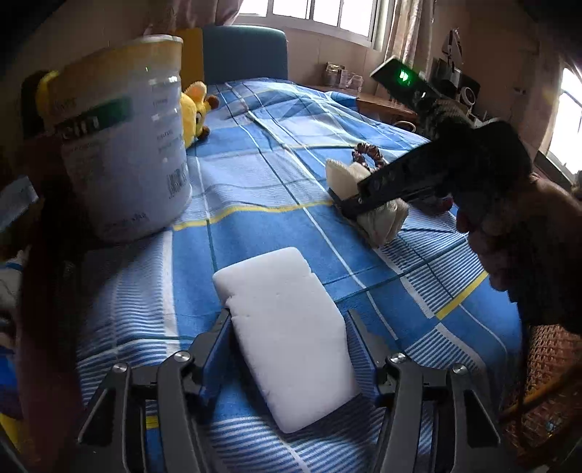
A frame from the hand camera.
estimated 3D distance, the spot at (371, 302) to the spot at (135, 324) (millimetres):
157
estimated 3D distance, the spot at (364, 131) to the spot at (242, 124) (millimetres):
277
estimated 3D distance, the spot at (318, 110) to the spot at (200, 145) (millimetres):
305
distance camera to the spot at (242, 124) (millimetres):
407
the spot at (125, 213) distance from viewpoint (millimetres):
147
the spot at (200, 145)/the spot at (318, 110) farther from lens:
spot at (318, 110)
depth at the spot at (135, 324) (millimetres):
109
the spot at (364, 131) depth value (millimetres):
443
